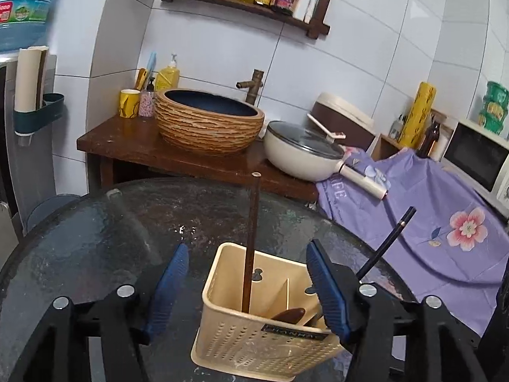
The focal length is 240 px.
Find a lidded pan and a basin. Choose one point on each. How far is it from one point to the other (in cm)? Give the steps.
Lidded pan: pixel (303, 153), depth ≈ 69.7 cm
Basin: pixel (209, 122), depth ≈ 65.0 cm
Difference in the image plane ≈ 28.4 cm
Depth difference = 69.7 - 65.0 = 4.7 cm
Total distance = sqrt(difference in the image plane^2 + depth difference^2) = sqrt(28.4^2 + 4.7^2) = 28.8 cm
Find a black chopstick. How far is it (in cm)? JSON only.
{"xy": [389, 242], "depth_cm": 20.0}
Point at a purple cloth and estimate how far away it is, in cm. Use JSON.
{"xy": [424, 215], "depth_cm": 70.4}
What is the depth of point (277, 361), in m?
0.19
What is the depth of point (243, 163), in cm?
76.0
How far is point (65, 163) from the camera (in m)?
0.69
